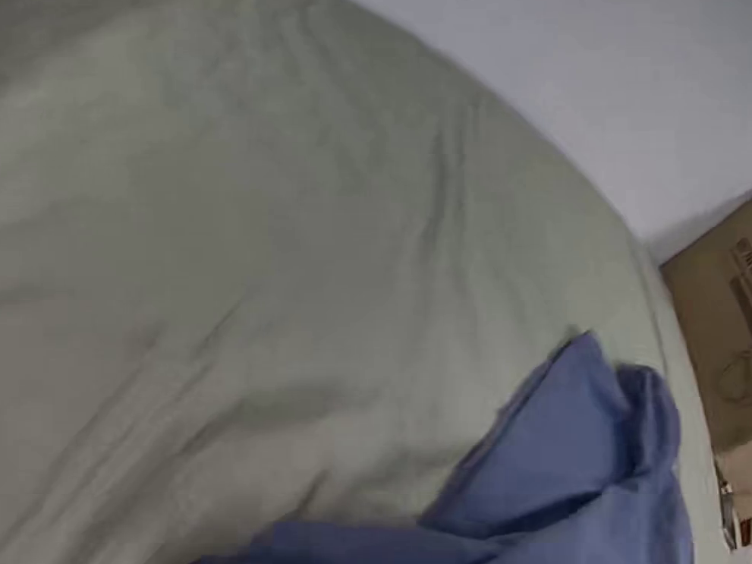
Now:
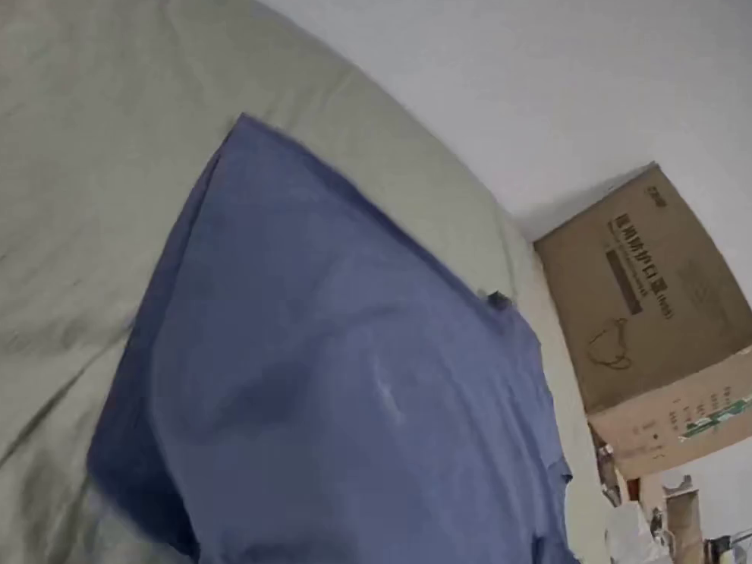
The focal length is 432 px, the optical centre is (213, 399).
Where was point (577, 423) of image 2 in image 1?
[707, 463]
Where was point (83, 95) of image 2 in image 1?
[268, 115]
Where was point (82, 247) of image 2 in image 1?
[314, 295]
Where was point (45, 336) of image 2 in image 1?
[292, 405]
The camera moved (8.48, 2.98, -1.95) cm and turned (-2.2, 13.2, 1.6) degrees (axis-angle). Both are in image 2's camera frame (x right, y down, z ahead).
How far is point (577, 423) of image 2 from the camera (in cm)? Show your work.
Match in image 1: (707, 463)
Lens distortion: too large to triangulate
Depth ≈ 68.1 cm
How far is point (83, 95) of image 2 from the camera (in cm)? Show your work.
Match in image 1: (268, 115)
Lens distortion: too large to triangulate
Depth ≈ 31.0 cm
